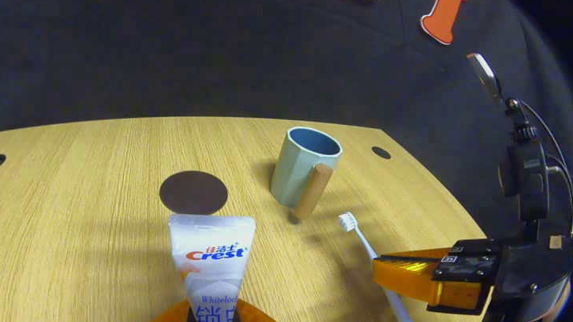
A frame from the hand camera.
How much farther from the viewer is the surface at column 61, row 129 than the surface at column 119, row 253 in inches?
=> 5.9 inches
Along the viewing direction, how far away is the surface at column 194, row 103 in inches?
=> 19.3 inches
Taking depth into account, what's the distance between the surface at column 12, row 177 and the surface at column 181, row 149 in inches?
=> 12.7 inches
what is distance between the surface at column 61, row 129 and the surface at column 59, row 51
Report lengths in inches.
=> 7.9 inches
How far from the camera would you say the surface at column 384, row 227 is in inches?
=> 16.3 inches
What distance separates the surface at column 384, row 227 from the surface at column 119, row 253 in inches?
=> 16.2 inches
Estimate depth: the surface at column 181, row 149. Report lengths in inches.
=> 16.8 inches
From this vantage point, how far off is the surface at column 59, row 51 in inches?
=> 10.7 inches
